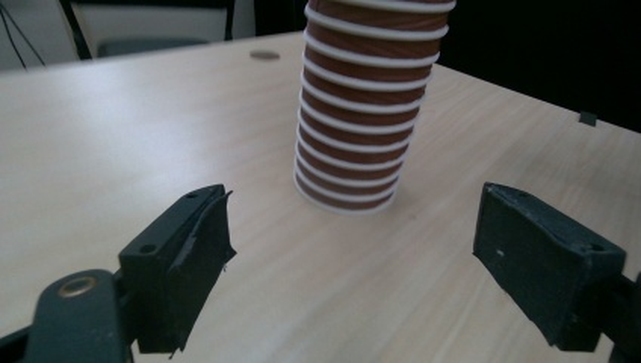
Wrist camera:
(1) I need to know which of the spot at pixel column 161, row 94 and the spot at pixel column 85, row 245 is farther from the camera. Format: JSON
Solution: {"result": "spot at pixel column 161, row 94"}
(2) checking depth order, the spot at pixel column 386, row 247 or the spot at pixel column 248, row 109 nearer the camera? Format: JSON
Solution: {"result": "spot at pixel column 386, row 247"}
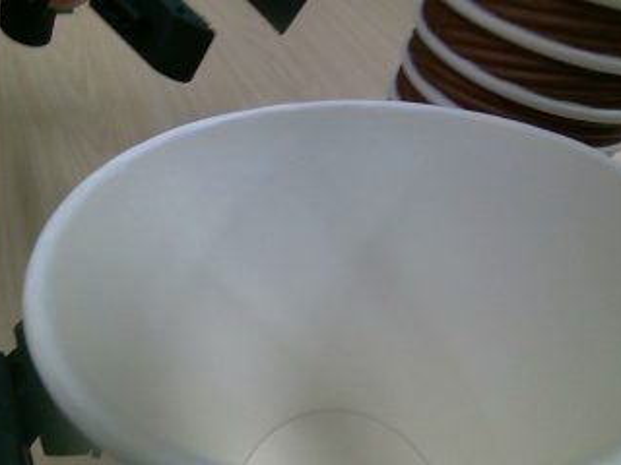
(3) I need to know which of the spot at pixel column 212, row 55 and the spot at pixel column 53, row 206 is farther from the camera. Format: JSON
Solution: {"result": "spot at pixel column 212, row 55"}
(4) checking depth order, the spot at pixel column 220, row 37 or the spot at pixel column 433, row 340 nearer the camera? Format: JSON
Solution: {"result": "spot at pixel column 433, row 340"}
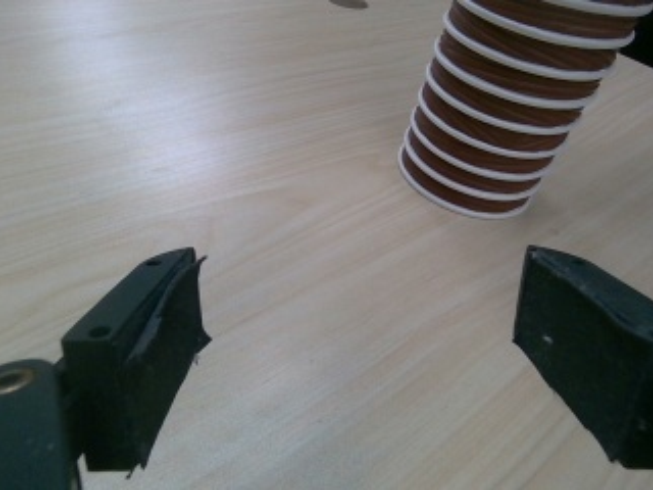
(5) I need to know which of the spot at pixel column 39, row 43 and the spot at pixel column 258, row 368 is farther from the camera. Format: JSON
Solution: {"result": "spot at pixel column 39, row 43"}
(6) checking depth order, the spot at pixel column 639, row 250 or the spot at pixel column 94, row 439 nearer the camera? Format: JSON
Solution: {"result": "spot at pixel column 94, row 439"}
